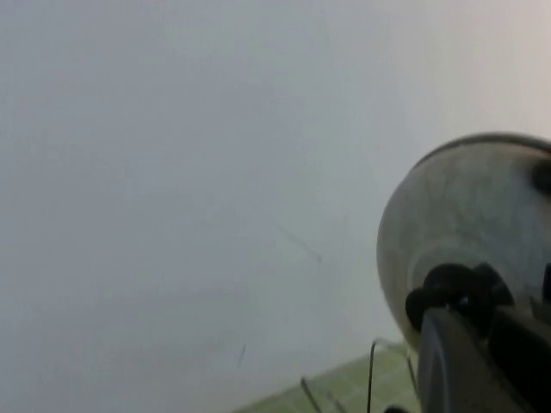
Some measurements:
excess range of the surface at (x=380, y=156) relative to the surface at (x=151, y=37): 19.1 centimetres
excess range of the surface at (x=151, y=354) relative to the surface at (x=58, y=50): 13.4 centimetres
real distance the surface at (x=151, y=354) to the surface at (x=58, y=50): 32.4 centimetres
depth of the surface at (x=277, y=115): 56.5 centimetres
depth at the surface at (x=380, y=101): 63.7 centimetres
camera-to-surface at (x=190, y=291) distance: 57.6 centimetres
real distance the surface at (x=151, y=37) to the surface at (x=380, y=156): 32.5 centimetres
